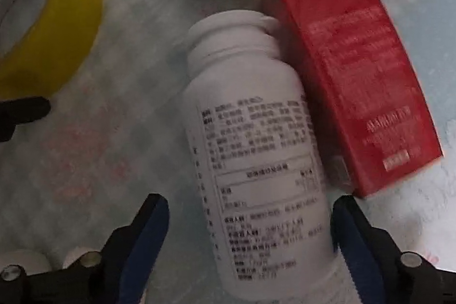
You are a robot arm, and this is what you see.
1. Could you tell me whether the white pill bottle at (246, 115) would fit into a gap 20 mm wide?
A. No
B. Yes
A
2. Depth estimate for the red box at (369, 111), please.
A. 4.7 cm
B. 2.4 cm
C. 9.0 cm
C
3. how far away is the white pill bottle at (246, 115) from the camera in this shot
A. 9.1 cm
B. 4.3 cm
A
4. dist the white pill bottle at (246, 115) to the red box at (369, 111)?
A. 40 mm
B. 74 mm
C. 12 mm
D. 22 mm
A
